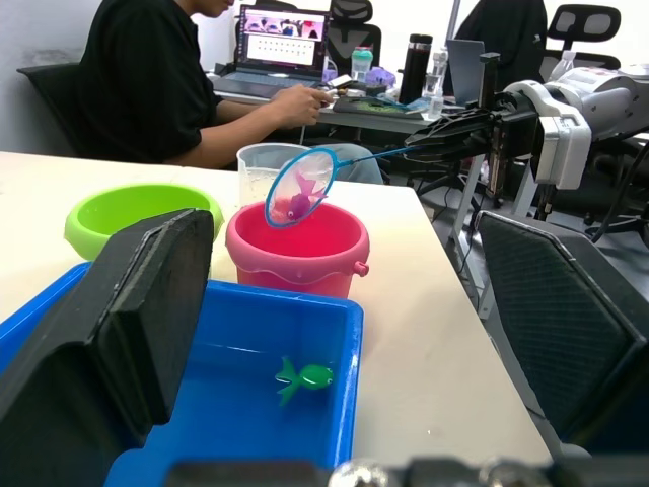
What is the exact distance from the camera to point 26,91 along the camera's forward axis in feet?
2.974

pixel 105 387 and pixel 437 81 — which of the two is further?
pixel 437 81

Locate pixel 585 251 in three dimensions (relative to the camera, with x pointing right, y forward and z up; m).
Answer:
(0.046, 0.069, -0.002)

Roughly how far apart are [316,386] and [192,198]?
8.29 inches

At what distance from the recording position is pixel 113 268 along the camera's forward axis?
0.063 metres

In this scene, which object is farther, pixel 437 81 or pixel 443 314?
pixel 437 81

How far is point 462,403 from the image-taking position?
292 millimetres

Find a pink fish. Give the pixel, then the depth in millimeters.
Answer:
(298, 204), 345 millimeters

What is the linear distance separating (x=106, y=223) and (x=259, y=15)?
4.668 feet

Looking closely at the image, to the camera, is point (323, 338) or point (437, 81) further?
point (437, 81)

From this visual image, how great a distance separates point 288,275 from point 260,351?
0.056 meters

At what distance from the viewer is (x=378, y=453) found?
25.2cm

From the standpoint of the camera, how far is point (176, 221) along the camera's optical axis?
0.254 feet

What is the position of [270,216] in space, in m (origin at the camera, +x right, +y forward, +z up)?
(-0.044, 0.337, 0.021)

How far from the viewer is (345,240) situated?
341 millimetres

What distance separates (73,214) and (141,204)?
0.256 feet

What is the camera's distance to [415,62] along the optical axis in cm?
133.4

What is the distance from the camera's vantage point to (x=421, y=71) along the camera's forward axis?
1.345m
